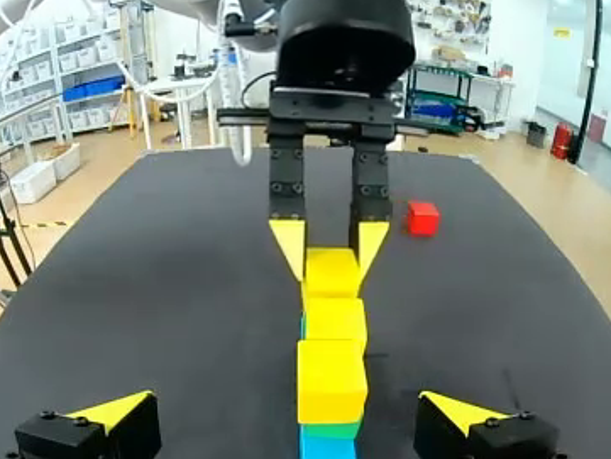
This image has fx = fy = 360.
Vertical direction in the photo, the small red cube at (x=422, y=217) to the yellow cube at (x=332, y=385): down.
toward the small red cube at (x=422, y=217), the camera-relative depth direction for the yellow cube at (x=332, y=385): farther
